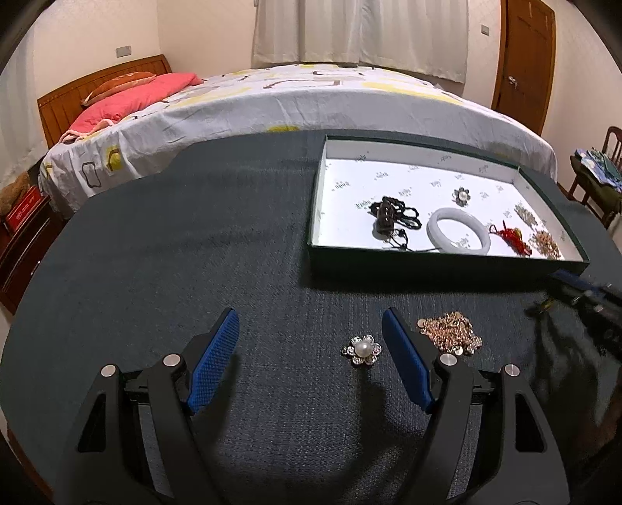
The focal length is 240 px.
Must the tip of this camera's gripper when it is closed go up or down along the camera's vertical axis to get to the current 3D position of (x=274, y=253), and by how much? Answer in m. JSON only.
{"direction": "up", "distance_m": 0.033}

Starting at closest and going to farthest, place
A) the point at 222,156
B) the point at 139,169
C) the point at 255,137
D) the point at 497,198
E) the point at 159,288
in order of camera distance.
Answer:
the point at 159,288
the point at 497,198
the point at 222,156
the point at 255,137
the point at 139,169

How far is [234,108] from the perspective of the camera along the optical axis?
0.47 metres

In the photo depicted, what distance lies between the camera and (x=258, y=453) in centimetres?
9.4

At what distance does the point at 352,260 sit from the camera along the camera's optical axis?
0.16 meters

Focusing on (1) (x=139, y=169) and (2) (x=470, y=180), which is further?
(1) (x=139, y=169)

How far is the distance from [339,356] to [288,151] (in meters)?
0.33

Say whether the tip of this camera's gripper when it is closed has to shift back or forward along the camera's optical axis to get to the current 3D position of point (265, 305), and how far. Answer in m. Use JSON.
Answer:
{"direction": "forward", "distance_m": 0.032}

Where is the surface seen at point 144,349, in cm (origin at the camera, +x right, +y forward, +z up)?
(-12.3, 13.4, -7.2)

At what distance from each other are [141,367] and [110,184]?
762 millimetres

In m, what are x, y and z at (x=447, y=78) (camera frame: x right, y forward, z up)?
(1.071, 1.284, 1.357)

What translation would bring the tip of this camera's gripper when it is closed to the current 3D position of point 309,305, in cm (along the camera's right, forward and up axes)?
(-0.1, 3.1, -0.3)

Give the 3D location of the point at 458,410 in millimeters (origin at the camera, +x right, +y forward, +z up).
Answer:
(43, 48, -47)

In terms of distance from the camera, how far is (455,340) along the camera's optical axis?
13.4 cm

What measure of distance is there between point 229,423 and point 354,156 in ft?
1.06

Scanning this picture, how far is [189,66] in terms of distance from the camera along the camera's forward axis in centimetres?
137.7

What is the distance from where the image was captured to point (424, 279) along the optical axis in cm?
16.4

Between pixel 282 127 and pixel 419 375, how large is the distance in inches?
20.76

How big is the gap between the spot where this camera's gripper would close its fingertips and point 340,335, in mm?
31

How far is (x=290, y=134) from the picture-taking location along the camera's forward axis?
44.6 centimetres

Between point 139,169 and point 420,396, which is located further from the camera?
point 139,169

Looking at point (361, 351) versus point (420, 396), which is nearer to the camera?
point (420, 396)

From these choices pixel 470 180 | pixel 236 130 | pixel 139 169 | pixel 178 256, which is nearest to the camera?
pixel 178 256

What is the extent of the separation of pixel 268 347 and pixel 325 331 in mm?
38

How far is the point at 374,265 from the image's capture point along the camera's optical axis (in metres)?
0.16

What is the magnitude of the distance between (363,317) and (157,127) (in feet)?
2.20

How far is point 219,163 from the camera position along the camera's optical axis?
1.110ft
